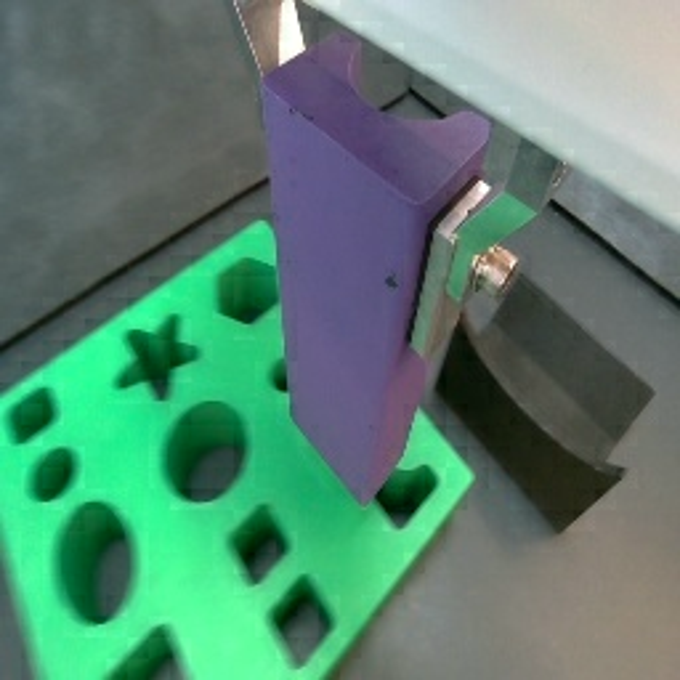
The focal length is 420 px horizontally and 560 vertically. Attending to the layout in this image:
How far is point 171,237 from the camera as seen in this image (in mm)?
408

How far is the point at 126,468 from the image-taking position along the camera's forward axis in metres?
0.249

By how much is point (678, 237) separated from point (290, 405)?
381mm

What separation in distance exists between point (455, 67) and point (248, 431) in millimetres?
219

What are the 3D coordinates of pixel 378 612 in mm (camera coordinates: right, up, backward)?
(28, -121, -247)

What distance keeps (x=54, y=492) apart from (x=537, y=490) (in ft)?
1.053

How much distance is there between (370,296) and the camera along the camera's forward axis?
12.8cm

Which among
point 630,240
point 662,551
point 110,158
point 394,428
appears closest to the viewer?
point 394,428

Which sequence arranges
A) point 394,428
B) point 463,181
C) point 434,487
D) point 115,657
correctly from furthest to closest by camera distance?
point 434,487
point 115,657
point 394,428
point 463,181

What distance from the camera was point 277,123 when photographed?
0.401ft

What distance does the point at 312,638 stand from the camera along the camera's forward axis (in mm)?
252

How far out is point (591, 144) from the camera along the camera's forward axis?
63 mm

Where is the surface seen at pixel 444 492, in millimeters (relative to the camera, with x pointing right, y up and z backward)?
(67, -67, -247)

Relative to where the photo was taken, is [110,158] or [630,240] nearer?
[110,158]

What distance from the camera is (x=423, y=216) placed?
0.335ft

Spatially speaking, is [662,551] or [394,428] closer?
[394,428]

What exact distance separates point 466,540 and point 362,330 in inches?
7.71

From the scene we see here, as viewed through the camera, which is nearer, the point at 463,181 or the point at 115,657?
the point at 463,181

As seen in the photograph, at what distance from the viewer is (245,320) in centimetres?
36.0

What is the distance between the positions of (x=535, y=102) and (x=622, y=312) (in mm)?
395

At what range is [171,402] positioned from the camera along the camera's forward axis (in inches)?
10.61

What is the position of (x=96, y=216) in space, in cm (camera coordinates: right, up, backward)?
(-20.9, 8.5, -36.7)

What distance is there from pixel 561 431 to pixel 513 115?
0.977 ft
